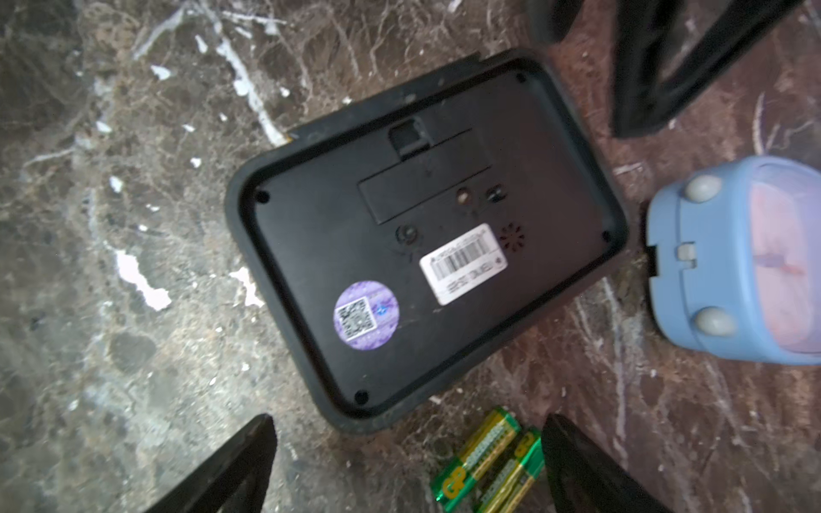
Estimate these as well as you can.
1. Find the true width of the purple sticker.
The physical width of the purple sticker comes out to 0.024 m.
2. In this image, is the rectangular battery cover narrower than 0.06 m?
no
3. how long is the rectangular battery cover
The object referred to as the rectangular battery cover is roughly 0.141 m long.
